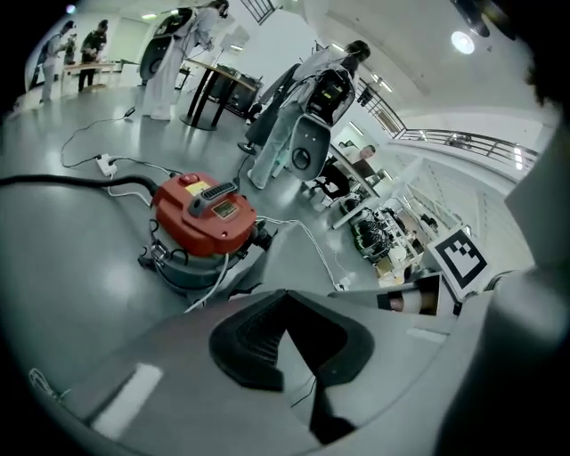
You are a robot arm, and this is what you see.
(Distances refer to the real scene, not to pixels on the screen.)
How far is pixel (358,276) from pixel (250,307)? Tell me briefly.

It's about 1.78 meters.

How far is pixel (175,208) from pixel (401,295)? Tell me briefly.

It's about 0.40 meters.

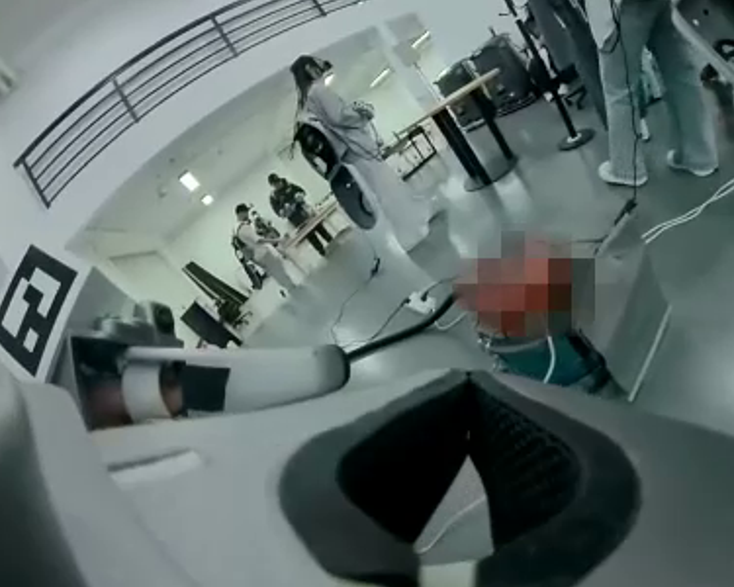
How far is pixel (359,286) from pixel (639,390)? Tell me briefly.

It's about 2.12 meters.

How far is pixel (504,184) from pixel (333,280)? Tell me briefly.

It's about 1.92 meters.

